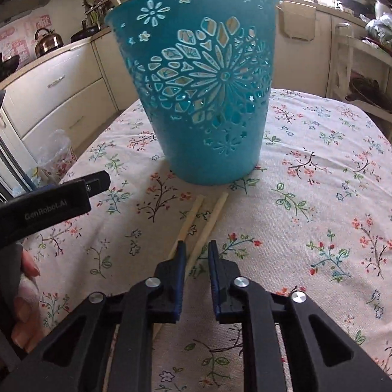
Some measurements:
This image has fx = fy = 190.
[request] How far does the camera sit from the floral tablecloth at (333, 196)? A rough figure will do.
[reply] About 14 cm
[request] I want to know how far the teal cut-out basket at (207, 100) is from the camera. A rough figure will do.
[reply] About 10 cm
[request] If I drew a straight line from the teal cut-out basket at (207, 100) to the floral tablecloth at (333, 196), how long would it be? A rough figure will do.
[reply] About 14 cm
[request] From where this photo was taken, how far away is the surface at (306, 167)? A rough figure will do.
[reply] About 16 cm
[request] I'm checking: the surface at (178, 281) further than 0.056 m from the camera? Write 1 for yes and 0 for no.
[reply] 1
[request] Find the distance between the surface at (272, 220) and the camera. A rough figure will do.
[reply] About 14 cm
